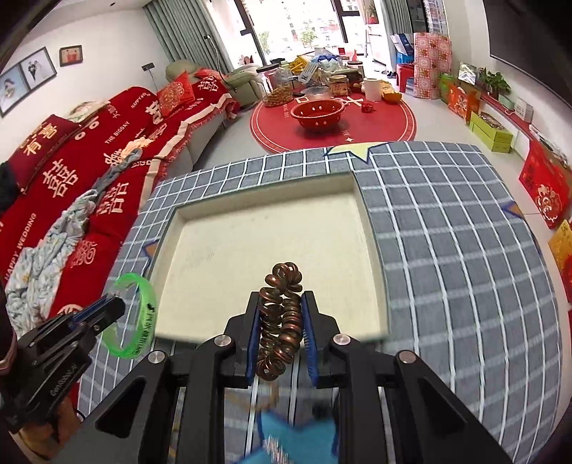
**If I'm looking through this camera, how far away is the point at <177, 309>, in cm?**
25.6

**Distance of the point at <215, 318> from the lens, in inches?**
9.2

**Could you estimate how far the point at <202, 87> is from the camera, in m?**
1.531

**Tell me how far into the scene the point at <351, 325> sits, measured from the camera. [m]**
0.192

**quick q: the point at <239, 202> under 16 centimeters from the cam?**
no

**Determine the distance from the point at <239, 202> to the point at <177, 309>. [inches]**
7.0

